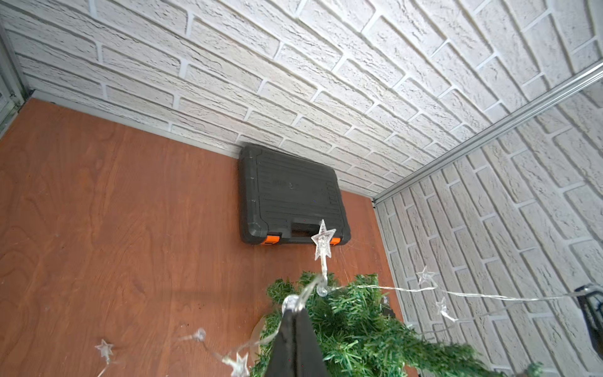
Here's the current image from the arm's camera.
Find the depth of the spot at pixel (105, 229). Measure in cm.
42.8 cm

How far from the spot at pixel (175, 204) is the spot at pixel (281, 208)? Measure in cm.
26.6 cm

Find the distance between the spot at pixel (281, 208) and the camera. Measure in cm.
59.3 cm

Quick sanity check: the spot at pixel (210, 84) more than 100 cm out from the camera?
no

